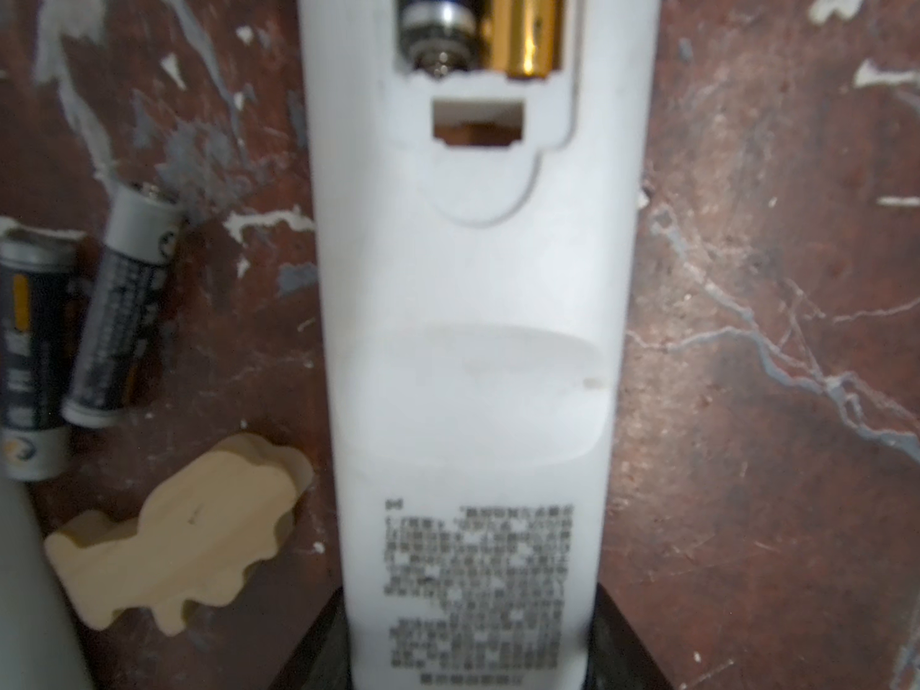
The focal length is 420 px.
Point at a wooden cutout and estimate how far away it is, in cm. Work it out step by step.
Location: (212, 522)
Opposite edges: (73, 603), (313, 477)
Apparent size = √((313 − 73)² + (603 − 477)²) = 271 px
Actual size ≈ 5.7 cm
Depth = focal length × actual size / apparent size = 420 × 5.7 / 271 = 8.8 cm
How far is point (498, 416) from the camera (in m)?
0.065
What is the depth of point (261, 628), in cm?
10.0
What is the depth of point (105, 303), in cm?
7.1
